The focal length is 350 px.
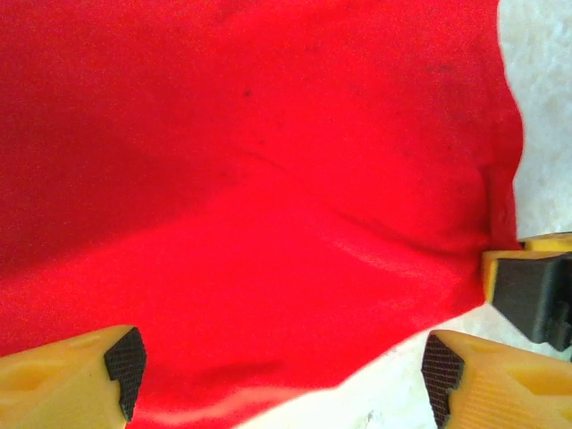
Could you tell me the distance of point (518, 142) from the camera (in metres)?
0.302

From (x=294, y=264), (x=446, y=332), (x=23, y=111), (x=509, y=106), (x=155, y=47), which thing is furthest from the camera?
(x=509, y=106)

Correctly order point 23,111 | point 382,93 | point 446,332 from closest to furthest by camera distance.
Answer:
point 446,332 → point 23,111 → point 382,93

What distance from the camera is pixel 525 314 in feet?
0.752

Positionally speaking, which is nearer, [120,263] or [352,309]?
[120,263]

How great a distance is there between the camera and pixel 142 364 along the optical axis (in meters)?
0.095

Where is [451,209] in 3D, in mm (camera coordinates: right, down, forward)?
(125, -6, 256)

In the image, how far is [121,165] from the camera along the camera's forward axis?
15.0cm

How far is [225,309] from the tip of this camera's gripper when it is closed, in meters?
0.089

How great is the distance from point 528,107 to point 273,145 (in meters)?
0.269

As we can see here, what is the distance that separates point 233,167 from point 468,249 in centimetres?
19.5

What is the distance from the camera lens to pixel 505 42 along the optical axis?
0.296m

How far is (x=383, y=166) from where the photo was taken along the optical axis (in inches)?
8.85

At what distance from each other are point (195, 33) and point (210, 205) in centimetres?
8.1

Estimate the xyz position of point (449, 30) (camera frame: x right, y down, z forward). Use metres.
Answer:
(0.125, -0.139, 0.258)

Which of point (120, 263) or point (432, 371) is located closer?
point (432, 371)

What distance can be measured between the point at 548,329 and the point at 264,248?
0.632 feet

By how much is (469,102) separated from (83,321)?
0.292 meters

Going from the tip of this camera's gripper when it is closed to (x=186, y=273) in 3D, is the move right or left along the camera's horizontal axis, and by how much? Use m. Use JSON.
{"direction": "left", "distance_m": 0.045}

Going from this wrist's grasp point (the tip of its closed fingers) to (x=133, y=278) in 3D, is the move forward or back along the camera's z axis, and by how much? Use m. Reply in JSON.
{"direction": "forward", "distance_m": 0.062}

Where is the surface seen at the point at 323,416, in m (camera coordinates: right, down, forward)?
(0.027, 0.121, 0.212)

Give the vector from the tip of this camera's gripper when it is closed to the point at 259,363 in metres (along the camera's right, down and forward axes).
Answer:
(-0.012, 0.044, 0.094)

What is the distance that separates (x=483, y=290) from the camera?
10.70 inches

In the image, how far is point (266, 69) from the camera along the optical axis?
0.596ft

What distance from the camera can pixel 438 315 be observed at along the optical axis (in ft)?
0.835

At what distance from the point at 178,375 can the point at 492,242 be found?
0.825 feet

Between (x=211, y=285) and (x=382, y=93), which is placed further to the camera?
(x=382, y=93)
